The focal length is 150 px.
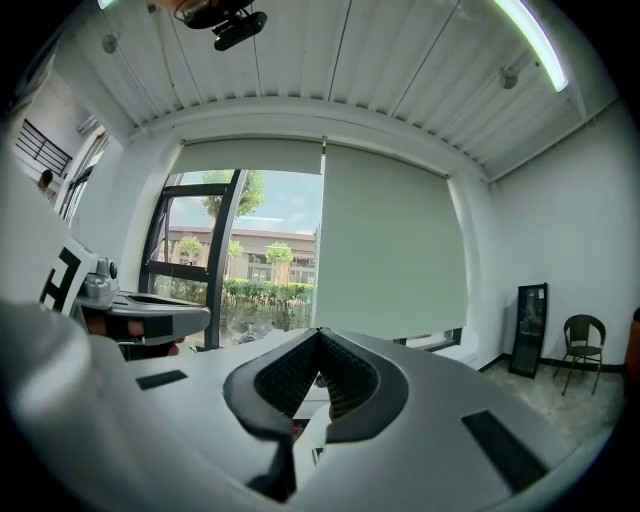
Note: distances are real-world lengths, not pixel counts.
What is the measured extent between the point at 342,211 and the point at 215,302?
132.6 centimetres

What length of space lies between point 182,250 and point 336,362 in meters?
1.752

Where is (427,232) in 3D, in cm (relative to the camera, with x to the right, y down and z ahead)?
(111.9, -22.3, 133.9)

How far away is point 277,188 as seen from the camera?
132.2cm

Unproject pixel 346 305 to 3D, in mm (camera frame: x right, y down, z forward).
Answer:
(219, 398, 1124)

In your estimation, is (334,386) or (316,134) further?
(316,134)

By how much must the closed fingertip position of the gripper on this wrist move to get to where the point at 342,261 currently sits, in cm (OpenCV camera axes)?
(20.0, 0.5, 108.2)

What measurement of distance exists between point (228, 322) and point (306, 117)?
6.955 feet

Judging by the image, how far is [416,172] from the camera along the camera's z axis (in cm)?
149.3

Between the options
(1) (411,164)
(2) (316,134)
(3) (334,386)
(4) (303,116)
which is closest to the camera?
(3) (334,386)

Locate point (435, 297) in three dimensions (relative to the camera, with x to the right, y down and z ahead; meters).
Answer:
(1.136, 0.419, 1.215)

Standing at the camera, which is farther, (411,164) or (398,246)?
(411,164)

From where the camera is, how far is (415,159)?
147.8cm

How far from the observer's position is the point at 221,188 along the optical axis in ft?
4.144

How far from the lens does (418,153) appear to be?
55.76 inches

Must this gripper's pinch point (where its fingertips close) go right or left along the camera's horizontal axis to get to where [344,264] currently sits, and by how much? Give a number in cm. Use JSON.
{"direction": "right", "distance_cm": 21.6}

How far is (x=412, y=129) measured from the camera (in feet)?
4.203

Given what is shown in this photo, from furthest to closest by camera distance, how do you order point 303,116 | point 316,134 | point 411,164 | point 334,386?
1. point 411,164
2. point 316,134
3. point 303,116
4. point 334,386

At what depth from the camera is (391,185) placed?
139.8 cm

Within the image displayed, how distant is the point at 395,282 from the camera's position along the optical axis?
1.201 metres

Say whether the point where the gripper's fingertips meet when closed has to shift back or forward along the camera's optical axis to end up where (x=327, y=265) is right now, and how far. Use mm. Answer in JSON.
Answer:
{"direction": "forward", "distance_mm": 1064}

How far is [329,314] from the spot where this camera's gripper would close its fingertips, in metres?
1.077

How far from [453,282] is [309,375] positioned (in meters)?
1.874

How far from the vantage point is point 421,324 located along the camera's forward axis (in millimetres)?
1152

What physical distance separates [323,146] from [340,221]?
89.8 centimetres

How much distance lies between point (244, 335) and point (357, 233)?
3.949 ft
